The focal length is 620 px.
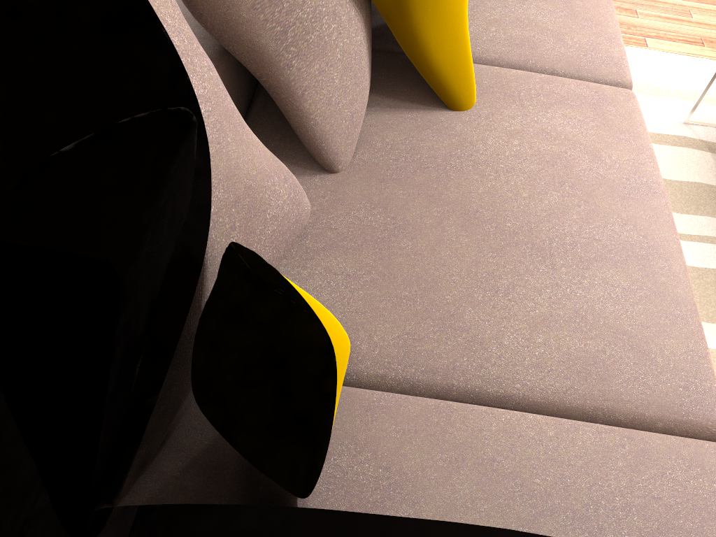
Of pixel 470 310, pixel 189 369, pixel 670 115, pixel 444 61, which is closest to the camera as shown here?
pixel 189 369

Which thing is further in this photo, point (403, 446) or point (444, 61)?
point (444, 61)

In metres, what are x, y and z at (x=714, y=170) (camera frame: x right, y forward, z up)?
(1.34, 2.32, 0.37)

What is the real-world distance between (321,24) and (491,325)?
648mm

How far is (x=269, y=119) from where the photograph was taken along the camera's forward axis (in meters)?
1.42

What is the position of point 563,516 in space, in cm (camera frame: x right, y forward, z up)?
(29, 89, -36)

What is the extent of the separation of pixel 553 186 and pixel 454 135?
248 millimetres

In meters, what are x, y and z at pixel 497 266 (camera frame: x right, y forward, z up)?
(0.26, 1.17, 0.00)

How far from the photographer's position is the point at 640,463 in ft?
3.18

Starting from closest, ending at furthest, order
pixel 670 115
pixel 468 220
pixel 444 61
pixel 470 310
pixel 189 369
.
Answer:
1. pixel 189 369
2. pixel 470 310
3. pixel 468 220
4. pixel 444 61
5. pixel 670 115

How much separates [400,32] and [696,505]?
1036mm

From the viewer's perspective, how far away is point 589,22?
5.96 ft

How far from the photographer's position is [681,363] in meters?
1.10

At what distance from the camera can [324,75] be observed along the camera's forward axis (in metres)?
1.22

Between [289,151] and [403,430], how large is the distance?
673 millimetres

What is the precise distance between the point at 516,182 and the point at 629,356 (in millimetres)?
425

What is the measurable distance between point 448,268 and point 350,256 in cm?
19

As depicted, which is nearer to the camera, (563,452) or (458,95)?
(563,452)

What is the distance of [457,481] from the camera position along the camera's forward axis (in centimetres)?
91

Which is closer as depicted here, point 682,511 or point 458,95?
point 682,511

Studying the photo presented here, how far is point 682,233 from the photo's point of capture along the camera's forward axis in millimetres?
2100

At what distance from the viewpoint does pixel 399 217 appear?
1.23 m

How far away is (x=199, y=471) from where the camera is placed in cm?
90
